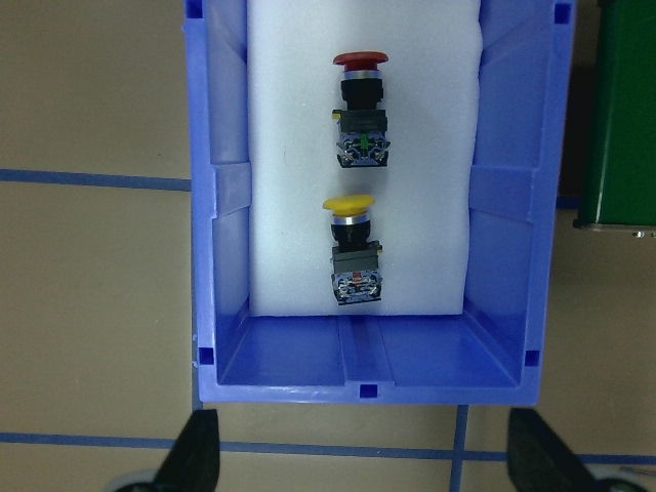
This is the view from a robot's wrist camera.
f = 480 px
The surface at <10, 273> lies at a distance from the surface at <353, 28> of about 14 inches.
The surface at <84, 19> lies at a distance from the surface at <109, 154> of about 4 inches.
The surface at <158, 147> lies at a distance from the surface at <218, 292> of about 7 inches.
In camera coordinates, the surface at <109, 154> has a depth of 15 inches.
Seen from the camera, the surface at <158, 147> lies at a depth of 15 inches.
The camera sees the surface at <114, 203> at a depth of 16 inches.
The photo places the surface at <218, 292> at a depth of 11 inches.
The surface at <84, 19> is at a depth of 15 inches.
